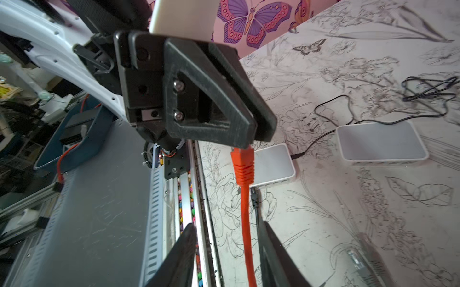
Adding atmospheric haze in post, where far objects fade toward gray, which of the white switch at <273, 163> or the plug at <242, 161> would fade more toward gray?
the white switch
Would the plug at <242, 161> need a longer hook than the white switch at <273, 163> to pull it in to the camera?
no
